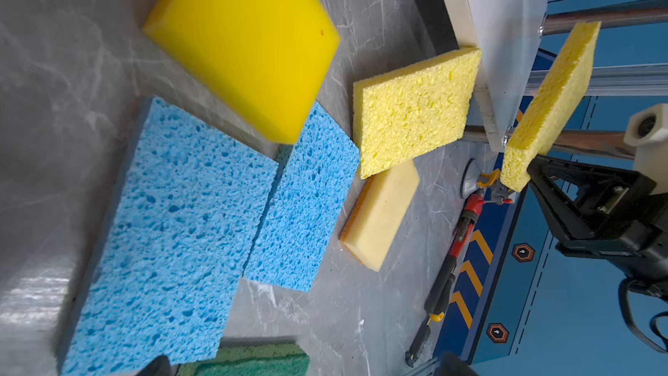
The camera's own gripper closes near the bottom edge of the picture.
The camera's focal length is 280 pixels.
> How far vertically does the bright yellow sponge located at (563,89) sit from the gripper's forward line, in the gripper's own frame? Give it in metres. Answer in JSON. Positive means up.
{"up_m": 0.068}
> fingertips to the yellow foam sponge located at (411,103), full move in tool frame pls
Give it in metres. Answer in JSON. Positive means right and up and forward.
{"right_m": 0.090, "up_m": 0.059, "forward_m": 0.180}
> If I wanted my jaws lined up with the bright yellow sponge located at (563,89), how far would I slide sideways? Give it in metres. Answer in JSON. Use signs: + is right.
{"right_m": 0.226}
